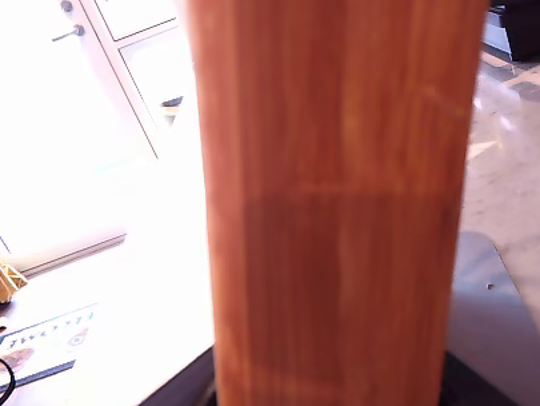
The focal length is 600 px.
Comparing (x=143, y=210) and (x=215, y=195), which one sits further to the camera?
(x=143, y=210)

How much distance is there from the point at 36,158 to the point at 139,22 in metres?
0.803

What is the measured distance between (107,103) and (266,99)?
2945 mm

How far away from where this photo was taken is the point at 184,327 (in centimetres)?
39.2

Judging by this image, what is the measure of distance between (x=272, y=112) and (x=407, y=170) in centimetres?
1.8

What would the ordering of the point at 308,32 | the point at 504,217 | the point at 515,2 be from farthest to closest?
1. the point at 515,2
2. the point at 504,217
3. the point at 308,32

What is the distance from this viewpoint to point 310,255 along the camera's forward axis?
0.079 metres

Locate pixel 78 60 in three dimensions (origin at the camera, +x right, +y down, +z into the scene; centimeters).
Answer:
(-84.9, -63.2, 280.2)

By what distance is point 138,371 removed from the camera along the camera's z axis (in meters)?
0.365

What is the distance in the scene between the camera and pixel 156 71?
114.14 inches

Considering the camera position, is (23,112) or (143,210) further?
(23,112)

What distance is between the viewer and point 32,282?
2.966m

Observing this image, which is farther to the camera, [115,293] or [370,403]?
[115,293]

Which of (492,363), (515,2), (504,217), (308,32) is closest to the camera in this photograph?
(308,32)

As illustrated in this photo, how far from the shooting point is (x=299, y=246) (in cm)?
7.8

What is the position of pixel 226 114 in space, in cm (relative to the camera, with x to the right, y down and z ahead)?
(-0.5, -1.1, 7.3)

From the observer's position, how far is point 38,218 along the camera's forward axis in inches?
120.53

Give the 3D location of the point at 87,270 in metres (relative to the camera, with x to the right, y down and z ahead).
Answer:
(-0.836, 0.312, 2.858)

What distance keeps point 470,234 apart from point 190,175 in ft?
1.243

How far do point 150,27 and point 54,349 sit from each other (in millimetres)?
1440

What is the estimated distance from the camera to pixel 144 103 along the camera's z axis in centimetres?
292.4

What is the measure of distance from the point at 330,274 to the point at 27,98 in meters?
3.007

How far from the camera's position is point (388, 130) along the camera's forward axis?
7.2 centimetres
